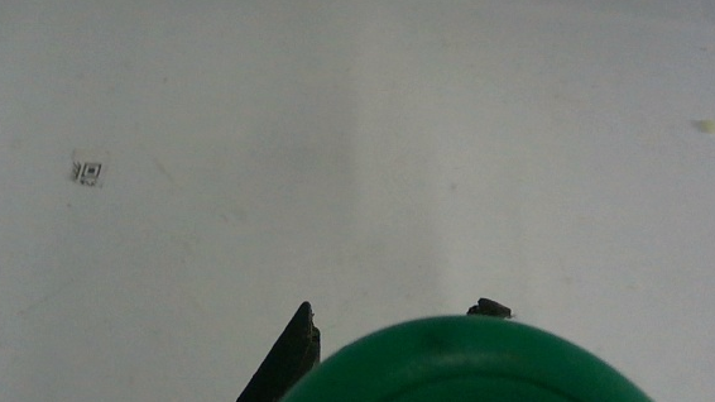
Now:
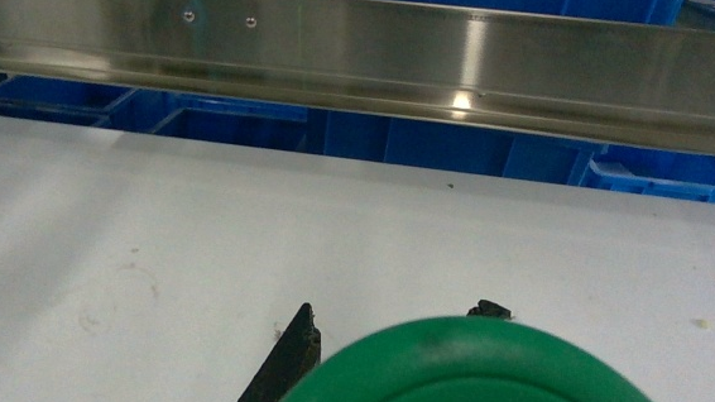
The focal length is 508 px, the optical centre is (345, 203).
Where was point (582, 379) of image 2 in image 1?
on the gripper
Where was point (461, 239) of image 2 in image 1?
[377, 13]
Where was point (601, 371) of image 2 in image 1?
on the gripper
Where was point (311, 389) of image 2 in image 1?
on the gripper
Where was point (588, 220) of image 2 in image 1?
out of view
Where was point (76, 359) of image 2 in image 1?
out of view
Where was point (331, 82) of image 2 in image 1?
out of view
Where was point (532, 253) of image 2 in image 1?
[480, 32]
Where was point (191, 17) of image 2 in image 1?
out of view
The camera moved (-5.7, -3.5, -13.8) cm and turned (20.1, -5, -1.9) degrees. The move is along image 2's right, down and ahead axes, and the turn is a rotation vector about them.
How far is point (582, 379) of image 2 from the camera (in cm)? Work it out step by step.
Match in image 1: it moves with the camera, so can't triangulate
Estimated depth ~ 7.3 cm
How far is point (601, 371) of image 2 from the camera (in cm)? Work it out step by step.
Match in image 1: it moves with the camera, so can't triangulate
Estimated depth ~ 7.6 cm
